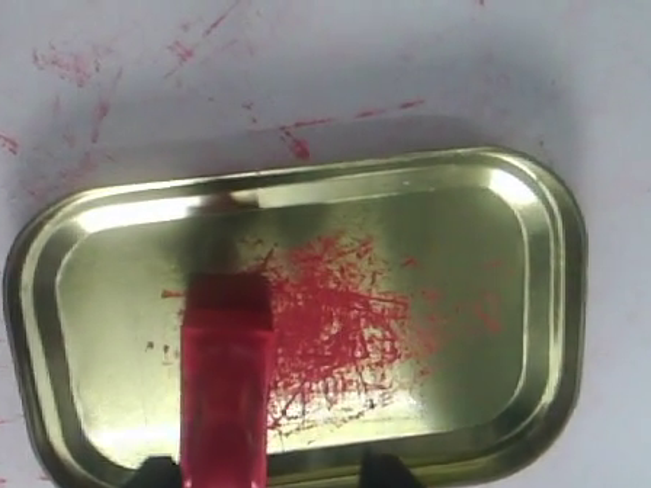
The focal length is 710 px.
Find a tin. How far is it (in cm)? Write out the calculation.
Pixel: (426, 272)
Edge pixels: (16, 366), (584, 304)
Span in pixels = sqrt((584 - 16)**2 + (366 - 304)**2) = 571 px
Real span ~ 14.2 cm
Depth = focal length * real span / span in pixels = 710 * 14.2 / 571 = 17.7 cm
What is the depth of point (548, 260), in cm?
17.7
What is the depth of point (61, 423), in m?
0.18
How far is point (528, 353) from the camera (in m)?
0.18
